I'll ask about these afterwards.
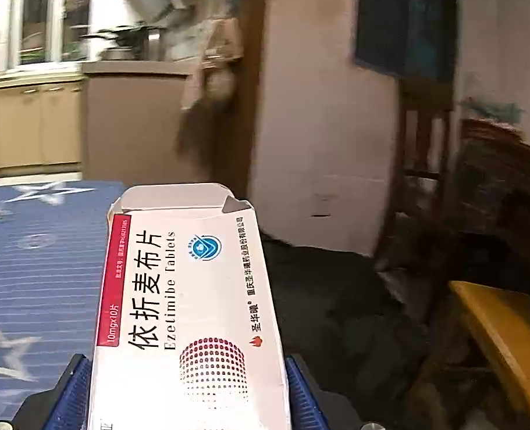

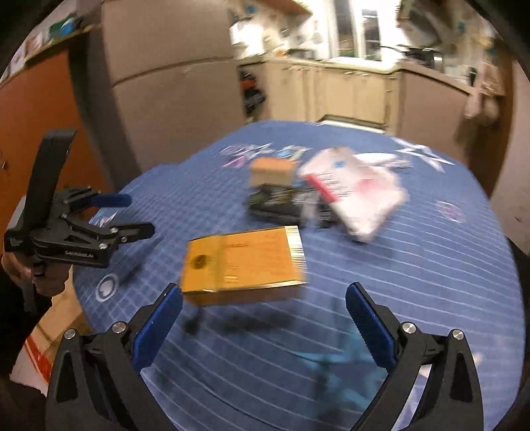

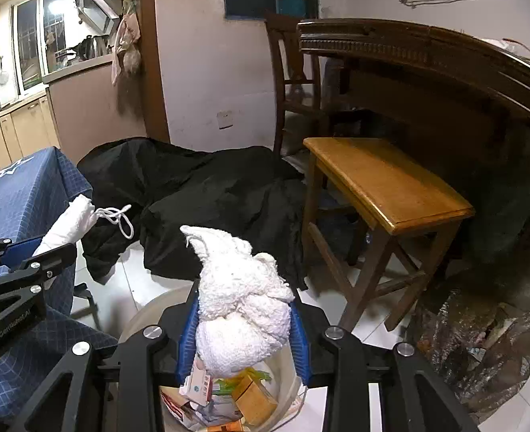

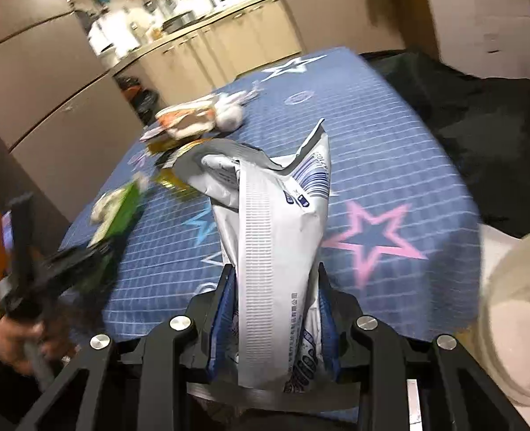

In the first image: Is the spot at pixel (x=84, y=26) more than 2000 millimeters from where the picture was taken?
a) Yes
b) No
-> a) Yes
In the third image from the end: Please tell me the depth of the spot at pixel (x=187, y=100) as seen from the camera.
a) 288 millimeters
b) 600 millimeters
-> b) 600 millimeters
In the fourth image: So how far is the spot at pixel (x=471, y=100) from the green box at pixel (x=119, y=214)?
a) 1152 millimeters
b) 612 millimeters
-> a) 1152 millimeters
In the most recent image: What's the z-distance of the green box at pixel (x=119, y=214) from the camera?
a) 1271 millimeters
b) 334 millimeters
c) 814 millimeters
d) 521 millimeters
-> b) 334 millimeters
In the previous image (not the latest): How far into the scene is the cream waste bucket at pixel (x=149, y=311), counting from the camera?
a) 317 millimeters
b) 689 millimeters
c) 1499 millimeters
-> a) 317 millimeters
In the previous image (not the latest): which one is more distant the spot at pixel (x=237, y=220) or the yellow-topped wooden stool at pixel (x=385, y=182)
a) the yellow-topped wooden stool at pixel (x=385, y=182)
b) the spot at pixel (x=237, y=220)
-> b) the spot at pixel (x=237, y=220)
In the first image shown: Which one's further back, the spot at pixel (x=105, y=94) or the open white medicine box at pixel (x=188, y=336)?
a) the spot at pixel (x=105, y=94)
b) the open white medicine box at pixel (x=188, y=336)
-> a) the spot at pixel (x=105, y=94)
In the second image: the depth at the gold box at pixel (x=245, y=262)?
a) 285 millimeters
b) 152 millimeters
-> b) 152 millimeters
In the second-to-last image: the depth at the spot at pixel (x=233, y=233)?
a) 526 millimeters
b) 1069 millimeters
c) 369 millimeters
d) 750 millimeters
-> d) 750 millimeters
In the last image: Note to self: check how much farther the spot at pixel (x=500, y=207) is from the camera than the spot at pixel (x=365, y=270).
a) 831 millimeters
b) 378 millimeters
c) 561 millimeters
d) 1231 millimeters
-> b) 378 millimeters
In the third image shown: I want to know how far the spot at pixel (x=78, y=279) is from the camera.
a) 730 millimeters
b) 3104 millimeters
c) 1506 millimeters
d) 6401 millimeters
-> a) 730 millimeters
